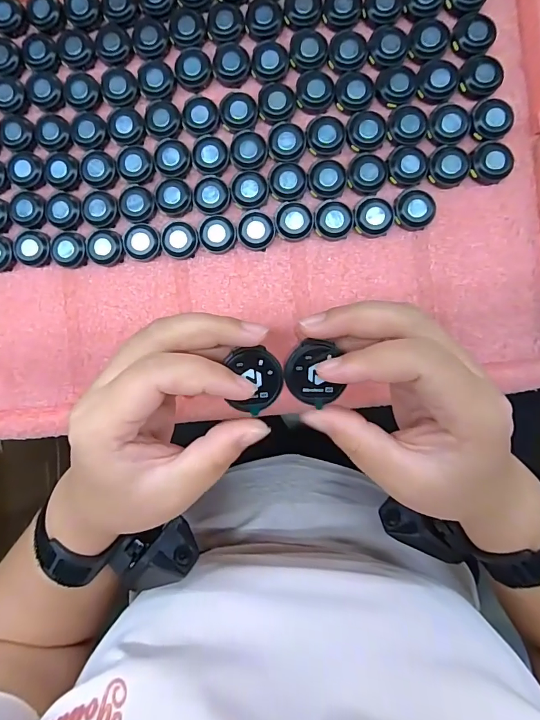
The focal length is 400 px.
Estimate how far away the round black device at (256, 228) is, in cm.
31.5
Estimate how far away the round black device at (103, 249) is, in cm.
32.3
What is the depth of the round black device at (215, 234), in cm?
31.7
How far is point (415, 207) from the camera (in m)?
0.300
